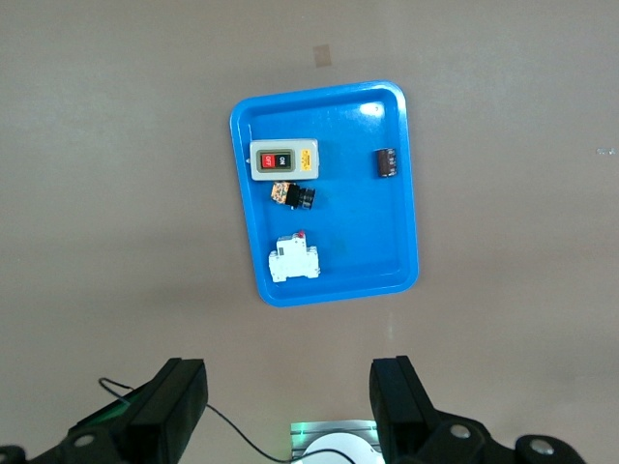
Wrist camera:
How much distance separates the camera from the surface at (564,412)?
70.5 cm
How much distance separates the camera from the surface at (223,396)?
69.4 cm
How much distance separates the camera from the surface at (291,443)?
71.8 cm
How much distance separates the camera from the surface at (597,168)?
60.2 cm
